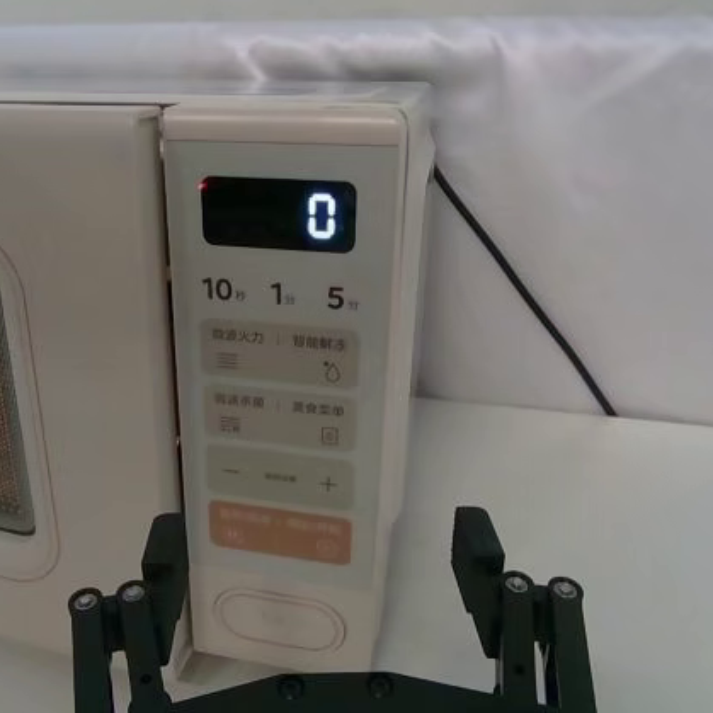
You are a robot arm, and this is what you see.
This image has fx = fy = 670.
the button @ <264, 618> maximum length (m) = 0.056
depth of the button @ <264, 618> (m) = 0.285
